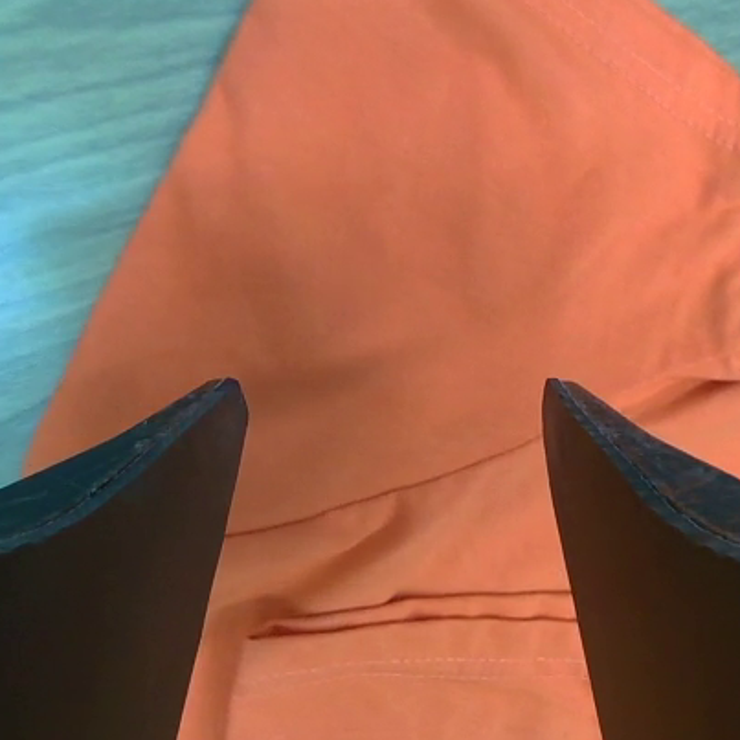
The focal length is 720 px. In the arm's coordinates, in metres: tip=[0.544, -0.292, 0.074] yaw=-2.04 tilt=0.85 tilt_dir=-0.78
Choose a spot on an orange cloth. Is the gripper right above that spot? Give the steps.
Orange cloth: pixel (465, 177)
Going straight down, the gripper lands at: (344, 362)
Gap right in the image ≈ 0.033 m
Gap up in the image ≈ 0.049 m
Image right, in the arm's axes = (cos(yaw), sin(yaw)) = (cos(-2.04), sin(-2.04)) = (-0.452, -0.892)
Image up, in the arm's axes = (-sin(yaw), cos(yaw)) = (0.892, -0.452)
Move = gap right * image right + gap up * image up = 0.033 * (-0.452, -0.892) + 0.049 * (0.892, -0.452) = (0.029, -0.052) m
New position = tip + move = (0.544, -0.292) + (0.029, -0.052) = (0.573, -0.344) m
Distance to move = sqrt(0.029^2 + (-0.052)^2) = 0.060 m
Lined up (within 0.02 m)? 0.060 >= 0.02, so no
